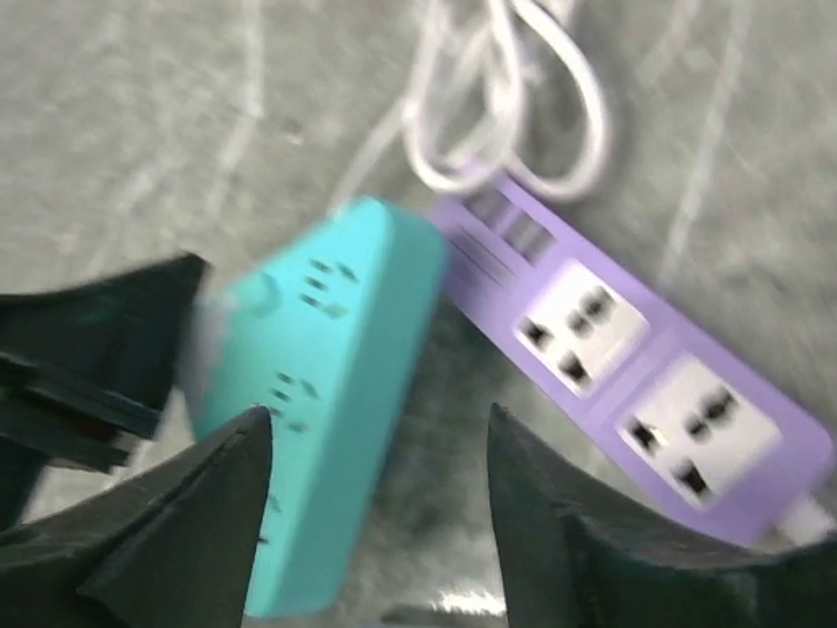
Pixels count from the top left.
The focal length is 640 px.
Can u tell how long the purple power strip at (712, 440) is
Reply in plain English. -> Somewhere around 0.155 meters.
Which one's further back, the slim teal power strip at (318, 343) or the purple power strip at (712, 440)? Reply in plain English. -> My answer is the slim teal power strip.
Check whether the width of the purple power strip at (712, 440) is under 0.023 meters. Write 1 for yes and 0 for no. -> 0
